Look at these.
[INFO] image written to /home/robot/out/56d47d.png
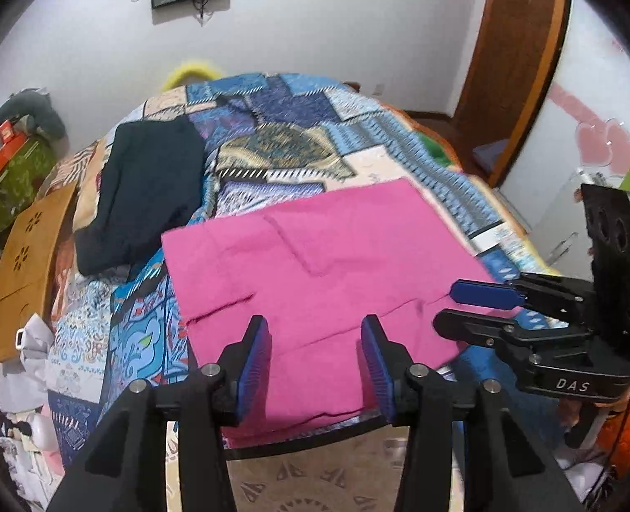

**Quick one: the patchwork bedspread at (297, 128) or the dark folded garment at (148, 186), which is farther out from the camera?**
the patchwork bedspread

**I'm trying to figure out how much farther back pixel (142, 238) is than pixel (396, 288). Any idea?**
111 millimetres

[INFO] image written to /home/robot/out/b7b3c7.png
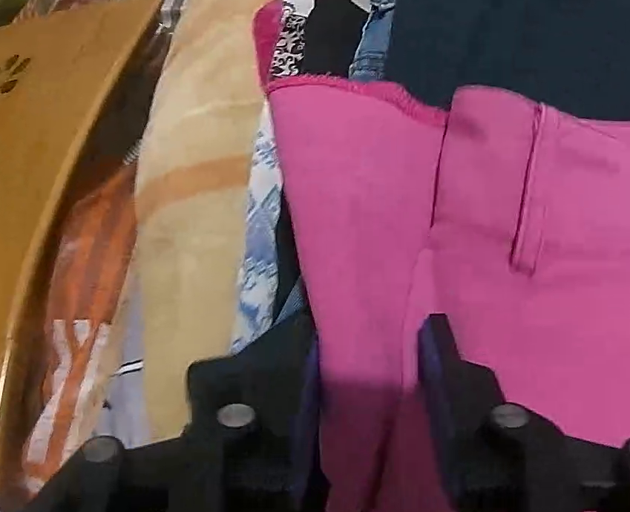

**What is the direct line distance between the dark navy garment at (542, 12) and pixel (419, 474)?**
181 millimetres

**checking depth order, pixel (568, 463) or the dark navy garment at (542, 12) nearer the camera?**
pixel (568, 463)

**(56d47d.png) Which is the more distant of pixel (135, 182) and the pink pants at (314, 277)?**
pixel (135, 182)

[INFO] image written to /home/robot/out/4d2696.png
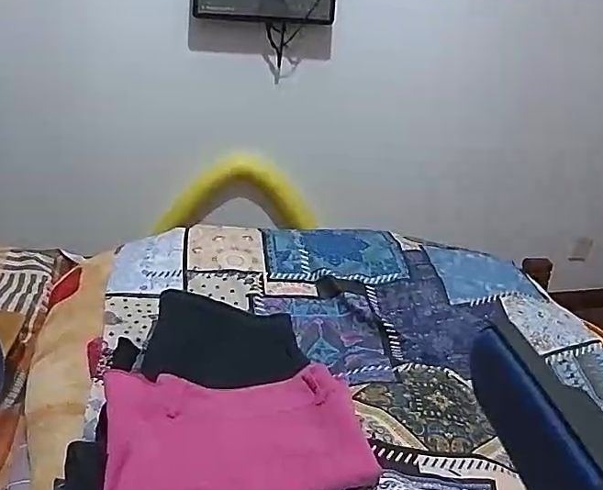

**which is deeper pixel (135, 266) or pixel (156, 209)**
pixel (156, 209)

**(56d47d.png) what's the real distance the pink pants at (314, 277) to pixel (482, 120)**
2292 millimetres

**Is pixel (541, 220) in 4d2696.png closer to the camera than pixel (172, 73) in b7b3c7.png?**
nope

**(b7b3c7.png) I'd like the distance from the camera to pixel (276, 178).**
226 millimetres

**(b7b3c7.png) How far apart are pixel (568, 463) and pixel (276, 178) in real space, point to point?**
191 millimetres

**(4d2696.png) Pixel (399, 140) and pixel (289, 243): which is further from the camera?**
pixel (399, 140)

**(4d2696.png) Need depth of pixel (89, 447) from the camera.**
507 millimetres

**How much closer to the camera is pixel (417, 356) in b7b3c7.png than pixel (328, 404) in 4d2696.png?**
449 millimetres

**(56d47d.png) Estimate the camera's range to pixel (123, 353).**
168 millimetres

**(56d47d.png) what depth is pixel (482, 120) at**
1571 millimetres

